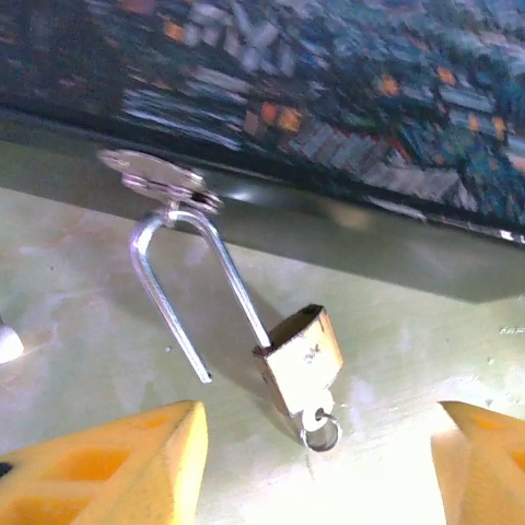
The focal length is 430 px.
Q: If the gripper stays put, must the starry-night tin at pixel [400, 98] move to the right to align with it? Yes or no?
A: No
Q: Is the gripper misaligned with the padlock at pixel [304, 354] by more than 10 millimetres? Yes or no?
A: Yes
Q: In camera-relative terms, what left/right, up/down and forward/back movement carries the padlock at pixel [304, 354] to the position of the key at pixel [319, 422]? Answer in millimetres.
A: Right: 5 millimetres, down: 29 millimetres and forward: 18 millimetres
